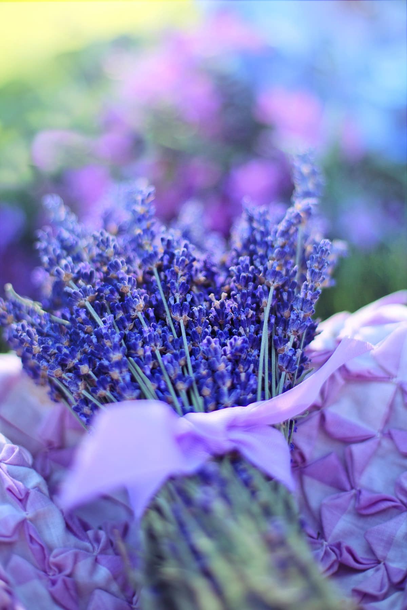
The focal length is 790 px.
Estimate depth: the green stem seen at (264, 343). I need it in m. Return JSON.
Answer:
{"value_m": 0.420}
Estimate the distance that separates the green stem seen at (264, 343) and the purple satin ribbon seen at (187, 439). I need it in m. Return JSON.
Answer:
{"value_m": 0.068}
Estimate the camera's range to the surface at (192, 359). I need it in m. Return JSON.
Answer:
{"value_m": 0.419}
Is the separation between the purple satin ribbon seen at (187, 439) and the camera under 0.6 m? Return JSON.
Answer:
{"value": true}
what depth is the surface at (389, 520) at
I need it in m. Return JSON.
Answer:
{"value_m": 0.423}
